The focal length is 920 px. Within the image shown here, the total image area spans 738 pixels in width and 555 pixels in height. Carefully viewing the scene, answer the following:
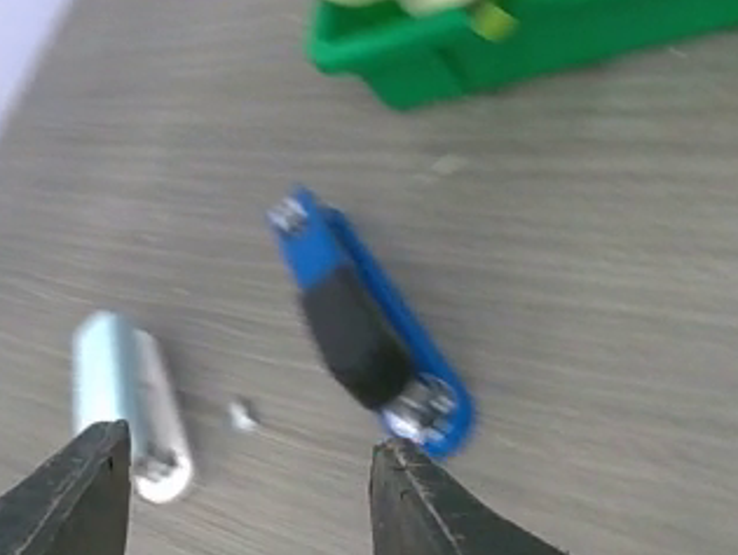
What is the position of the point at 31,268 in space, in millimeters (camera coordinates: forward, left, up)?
(595, 225, 7)

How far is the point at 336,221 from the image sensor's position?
1.500ft

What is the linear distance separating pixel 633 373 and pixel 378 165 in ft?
0.589

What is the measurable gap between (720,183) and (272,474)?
221 mm

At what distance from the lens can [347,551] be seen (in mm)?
374

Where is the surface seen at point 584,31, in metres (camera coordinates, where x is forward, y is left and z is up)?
(0.413, -0.091, 0.105)

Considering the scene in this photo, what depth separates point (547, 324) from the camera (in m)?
0.381

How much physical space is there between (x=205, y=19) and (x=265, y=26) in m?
0.065

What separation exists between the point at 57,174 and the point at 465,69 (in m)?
0.326

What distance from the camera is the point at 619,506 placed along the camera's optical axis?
33.0 cm

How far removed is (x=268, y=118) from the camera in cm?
54.0

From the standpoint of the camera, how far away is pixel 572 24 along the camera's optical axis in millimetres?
410

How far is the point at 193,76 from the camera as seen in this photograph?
602 mm

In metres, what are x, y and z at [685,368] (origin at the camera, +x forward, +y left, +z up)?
(0.344, -0.113, -0.034)

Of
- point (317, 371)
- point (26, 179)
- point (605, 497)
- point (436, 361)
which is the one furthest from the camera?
point (26, 179)

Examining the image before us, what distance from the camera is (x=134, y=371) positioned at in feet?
1.462

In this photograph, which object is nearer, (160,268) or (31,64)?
(160,268)

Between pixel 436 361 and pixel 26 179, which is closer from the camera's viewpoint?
pixel 436 361

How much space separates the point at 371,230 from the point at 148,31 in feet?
0.998

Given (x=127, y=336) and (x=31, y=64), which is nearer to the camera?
(x=127, y=336)

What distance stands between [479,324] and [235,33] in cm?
30.2

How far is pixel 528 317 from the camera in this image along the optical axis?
0.387 meters

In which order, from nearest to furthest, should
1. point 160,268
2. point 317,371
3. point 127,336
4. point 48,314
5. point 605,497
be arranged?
point 605,497 → point 317,371 → point 127,336 → point 160,268 → point 48,314
